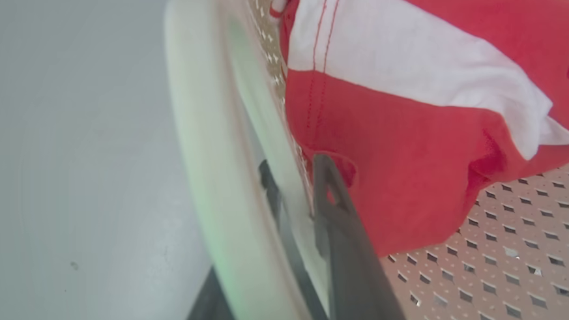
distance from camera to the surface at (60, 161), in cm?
27.9 centimeters.
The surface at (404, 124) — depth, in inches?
5.7 inches.
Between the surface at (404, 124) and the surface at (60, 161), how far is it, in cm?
28.1 centimeters.
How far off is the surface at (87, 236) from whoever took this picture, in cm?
28.8 centimeters.
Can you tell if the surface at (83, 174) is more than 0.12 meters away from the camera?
Yes.
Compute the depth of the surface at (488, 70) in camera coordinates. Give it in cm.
13.0 centimeters.
